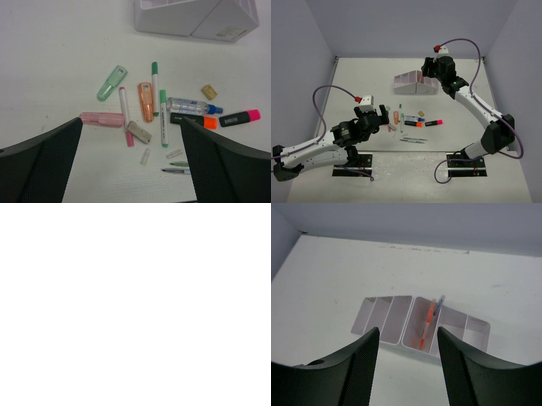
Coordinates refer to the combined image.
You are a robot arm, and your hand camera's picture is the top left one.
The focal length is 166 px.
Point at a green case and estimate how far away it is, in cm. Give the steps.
Pixel: (112, 83)
Opposite edges: (98, 99), (123, 67)
Span in the image = sqrt((123 - 98)**2 + (99 - 67)**2) = 41 px
Real span ~ 8.5 cm
Depth = focal length * real span / span in the image = 166 * 8.5 / 41 = 34.4 cm
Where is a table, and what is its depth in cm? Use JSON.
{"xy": [51, 51], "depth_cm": 33.7}
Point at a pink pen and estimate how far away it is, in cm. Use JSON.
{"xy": [125, 115], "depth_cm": 33.2}
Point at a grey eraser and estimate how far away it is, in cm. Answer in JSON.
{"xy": [138, 131], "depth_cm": 31.9}
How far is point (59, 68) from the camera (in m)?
0.332
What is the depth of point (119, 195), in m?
0.303
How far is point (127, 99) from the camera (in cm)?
34.9
